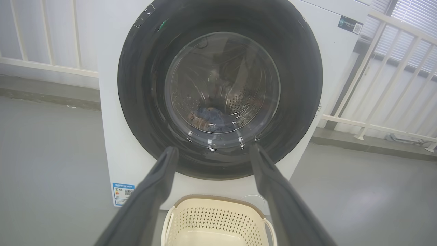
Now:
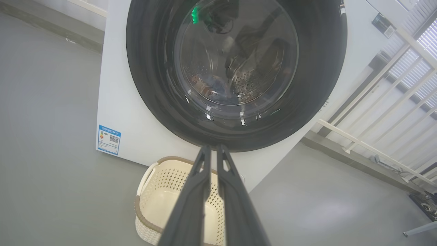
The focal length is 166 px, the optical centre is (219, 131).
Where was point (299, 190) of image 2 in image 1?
[324, 193]
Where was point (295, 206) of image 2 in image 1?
[324, 212]
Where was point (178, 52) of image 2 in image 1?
[168, 100]
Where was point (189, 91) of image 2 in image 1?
[189, 133]
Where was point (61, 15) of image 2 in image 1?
[58, 85]
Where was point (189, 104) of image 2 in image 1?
[192, 143]
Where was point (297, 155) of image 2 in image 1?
[311, 157]
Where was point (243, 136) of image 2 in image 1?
[250, 159]
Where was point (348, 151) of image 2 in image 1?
[361, 137]
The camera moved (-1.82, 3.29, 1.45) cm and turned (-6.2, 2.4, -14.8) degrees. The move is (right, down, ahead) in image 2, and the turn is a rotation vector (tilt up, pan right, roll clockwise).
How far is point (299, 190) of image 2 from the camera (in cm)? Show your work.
Same point in image 1: (324, 193)
Lens distortion: small
With the camera's turn undone = (324, 193) rotated by (6.2, -2.4, 14.8) degrees = (295, 194)
Disparity in x = 295 − 299 = -4 px, too small to triangulate
Depth ≈ 96.8 cm
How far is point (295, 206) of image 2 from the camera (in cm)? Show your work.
Same point in image 1: (324, 212)
Lens distortion: small
With the camera's turn undone = (324, 212) rotated by (6.2, -2.4, 14.8) degrees = (290, 211)
Disparity in x = 290 − 295 = -5 px, too small to triangulate
Depth ≈ 84.0 cm
